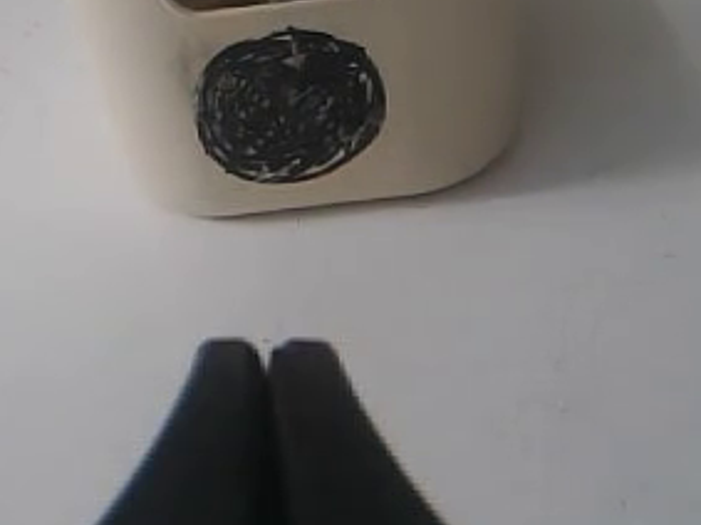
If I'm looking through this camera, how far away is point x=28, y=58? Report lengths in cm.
Looks like 59.5 cm.
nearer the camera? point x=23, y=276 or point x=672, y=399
Point x=672, y=399.
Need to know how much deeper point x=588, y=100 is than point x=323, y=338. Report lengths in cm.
by 9.7 cm
